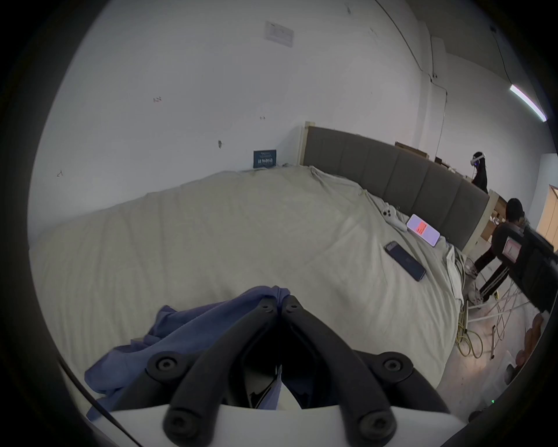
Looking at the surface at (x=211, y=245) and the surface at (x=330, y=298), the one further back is the surface at (x=211, y=245).
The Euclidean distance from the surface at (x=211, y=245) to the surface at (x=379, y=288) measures 44 cm.
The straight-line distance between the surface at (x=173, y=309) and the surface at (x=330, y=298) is 31 cm.
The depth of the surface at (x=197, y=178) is 84 cm.
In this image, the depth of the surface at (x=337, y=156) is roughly 87 cm.
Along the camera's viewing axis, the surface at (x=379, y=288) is 34 cm out.
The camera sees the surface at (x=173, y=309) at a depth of 24 cm.
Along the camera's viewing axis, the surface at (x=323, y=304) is 30 cm out.
